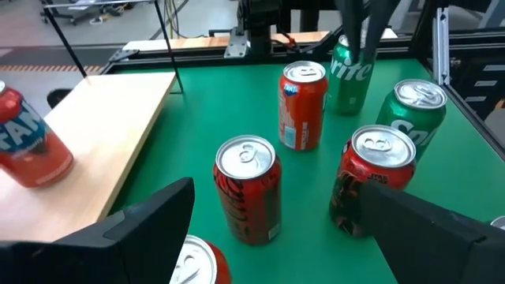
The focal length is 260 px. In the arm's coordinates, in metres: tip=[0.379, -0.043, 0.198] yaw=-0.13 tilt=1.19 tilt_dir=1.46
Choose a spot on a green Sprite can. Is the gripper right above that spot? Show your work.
Green Sprite can: at (413, 110)
Spot straight below the gripper: below the image
Gap right in the image ≈ 0.153 m
Gap up in the image ≈ 0.155 m
Image right, in the arm's axes = (cos(yaw), sin(yaw)) = (cos(-0.13), sin(-0.13)) = (0.992, -0.130)
Image up, in the arm's axes = (-sin(yaw), cos(yaw)) = (0.130, 0.992)
Move = gap right * image right + gap up * image up = 0.153 * (0.992, -0.130) + 0.155 * (0.130, 0.992) = (0.172, 0.134) m
Goal = tip + move = (0.379, -0.043) + (0.172, 0.134) = (0.551, 0.091) m
Distance to move = sqrt(0.172^2 + 0.134^2) = 0.218 m
Lined up (within 0.02 m)? 0.218 >= 0.02, so no
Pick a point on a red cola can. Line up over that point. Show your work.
Red cola can: at (248, 170)
Spot straight below the gripper: below the image
Gap right in the image ≈ -0.020 m
Gap up in the image ≈ 0.081 m
Image right, in the arm's axes = (cos(yaw), sin(yaw)) = (cos(-0.13), sin(-0.13)) = (0.992, -0.130)
Image up, in the arm's axes = (-sin(yaw), cos(yaw)) = (0.130, 0.992)
Move = gap right * image right + gap up * image up = -0.020 * (0.992, -0.130) + 0.081 * (0.130, 0.992) = (-0.009, 0.083) m
Goal = tip + move = (0.379, -0.043) + (-0.009, 0.083) = (0.370, 0.040) m
Distance to move = sqrt((-0.009)^2 + 0.083^2) = 0.083 m
Already lined up (within 0.02 m)? 0.083 >= 0.02, so no
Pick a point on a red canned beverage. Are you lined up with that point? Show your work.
Red canned beverage: at (304, 82)
Spot straight below the gripper: below the image
Gap right in the image ≈ 0.047 m
Gap up in the image ≈ 0.218 m
Image right, in the arm's axes = (cos(yaw), sin(yaw)) = (cos(-0.13), sin(-0.13)) = (0.992, -0.130)
Image up, in the arm's axes = (-sin(yaw), cos(yaw)) = (0.130, 0.992)
Move = gap right * image right + gap up * image up = 0.047 * (0.992, -0.130) + 0.218 * (0.130, 0.992) = (0.075, 0.210) m
Goal = tip + move = (0.379, -0.043) + (0.075, 0.210) = (0.454, 0.167) m
Distance to move = sqrt(0.075^2 + 0.210^2) = 0.223 m
Lined up (within 0.02 m)? 0.223 >= 0.02, so no
